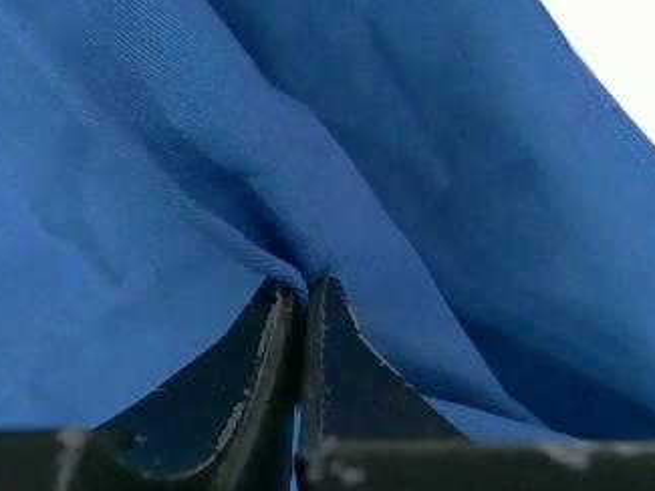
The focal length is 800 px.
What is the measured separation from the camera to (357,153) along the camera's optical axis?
7.37 inches

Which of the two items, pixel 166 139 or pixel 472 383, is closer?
pixel 166 139

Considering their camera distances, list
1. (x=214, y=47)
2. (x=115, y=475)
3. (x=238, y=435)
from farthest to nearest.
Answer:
(x=214, y=47) > (x=238, y=435) > (x=115, y=475)

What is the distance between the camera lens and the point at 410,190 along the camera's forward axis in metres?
0.19

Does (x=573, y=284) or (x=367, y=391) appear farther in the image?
(x=573, y=284)

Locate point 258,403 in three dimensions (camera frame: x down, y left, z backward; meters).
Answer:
(0.017, 0.007, -0.088)

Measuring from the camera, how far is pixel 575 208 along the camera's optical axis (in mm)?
194

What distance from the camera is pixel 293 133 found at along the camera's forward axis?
0.16 metres

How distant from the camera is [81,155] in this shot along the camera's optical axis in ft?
0.59

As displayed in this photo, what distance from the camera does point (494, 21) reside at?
6.86 inches

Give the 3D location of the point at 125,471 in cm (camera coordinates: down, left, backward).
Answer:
(1.1, 1.0, -4.0)

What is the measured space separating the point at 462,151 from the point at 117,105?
80 mm

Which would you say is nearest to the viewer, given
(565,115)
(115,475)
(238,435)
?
(115,475)

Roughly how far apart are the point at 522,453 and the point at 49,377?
190mm

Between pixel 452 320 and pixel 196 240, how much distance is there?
2.44 inches

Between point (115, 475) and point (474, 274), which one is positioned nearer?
point (115, 475)

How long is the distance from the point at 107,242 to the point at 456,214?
0.276 feet

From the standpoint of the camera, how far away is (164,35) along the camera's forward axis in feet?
0.50

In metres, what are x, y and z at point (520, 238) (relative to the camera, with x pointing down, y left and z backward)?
(-0.002, -0.048, -0.197)

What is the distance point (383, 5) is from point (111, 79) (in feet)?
0.20

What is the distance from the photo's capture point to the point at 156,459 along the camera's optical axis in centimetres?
6.8

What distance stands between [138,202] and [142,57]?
41 mm

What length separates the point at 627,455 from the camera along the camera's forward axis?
1.30 inches
